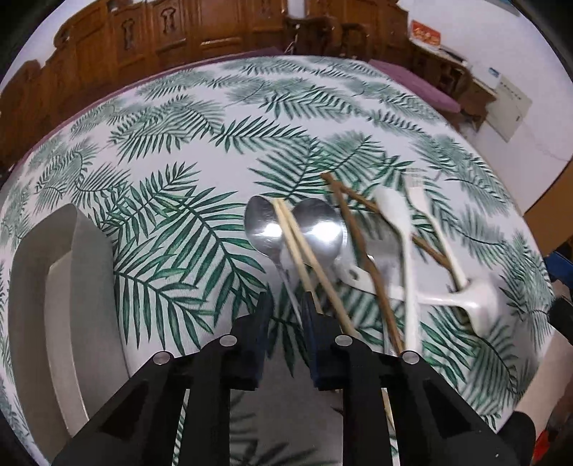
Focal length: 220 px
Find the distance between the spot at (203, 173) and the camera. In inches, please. I'd say 7.7 inches.
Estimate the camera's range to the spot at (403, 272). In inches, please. The depth is 6.1 inches.
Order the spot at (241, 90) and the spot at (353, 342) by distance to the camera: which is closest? The closer one is the spot at (353, 342).
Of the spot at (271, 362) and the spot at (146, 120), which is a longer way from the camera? The spot at (146, 120) is the farther one.
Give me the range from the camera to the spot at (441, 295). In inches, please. 5.6 inches from the camera.
